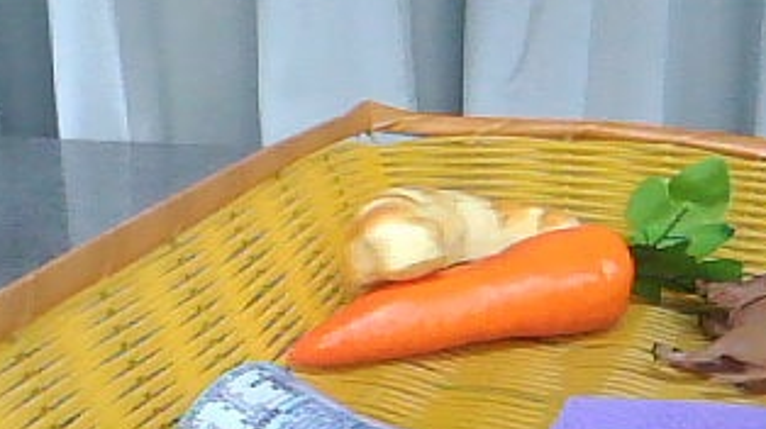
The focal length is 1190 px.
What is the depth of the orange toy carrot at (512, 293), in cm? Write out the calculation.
Physical size ≈ 13.3 cm
Endpoints: (297, 342), (633, 267)
Apparent size = sqrt((633 - 297)^2 + (342 - 267)^2) = 344 px
Distance from the camera = focal length * physical size / apparent size = 1190 * 13.3 / 344 = 46.0 cm
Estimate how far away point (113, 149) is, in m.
0.754
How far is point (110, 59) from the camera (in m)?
0.778
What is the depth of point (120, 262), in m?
0.357
